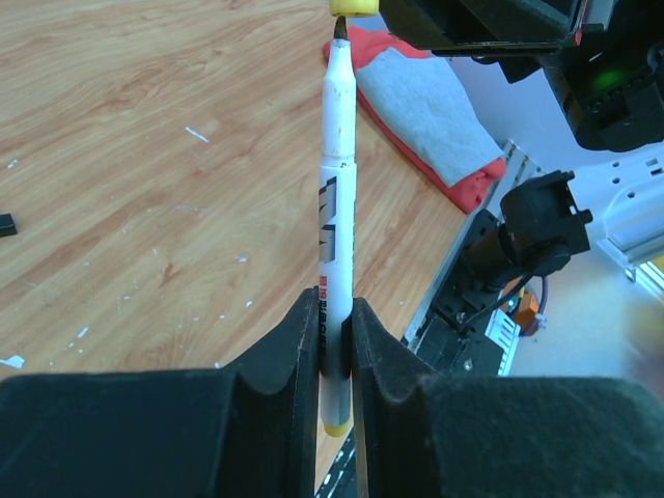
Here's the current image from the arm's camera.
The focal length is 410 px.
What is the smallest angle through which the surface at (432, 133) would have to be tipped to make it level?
12°.

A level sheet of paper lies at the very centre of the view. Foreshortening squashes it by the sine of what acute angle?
52°.

